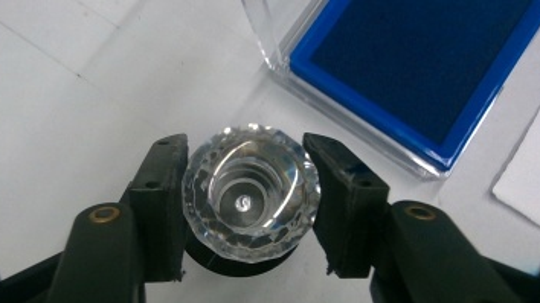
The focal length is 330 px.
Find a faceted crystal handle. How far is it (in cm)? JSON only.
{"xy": [250, 184], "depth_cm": 9.0}
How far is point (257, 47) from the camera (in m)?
0.16
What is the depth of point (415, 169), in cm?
14.8
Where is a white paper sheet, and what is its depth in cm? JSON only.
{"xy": [520, 191], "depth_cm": 15.0}
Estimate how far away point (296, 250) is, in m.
0.15
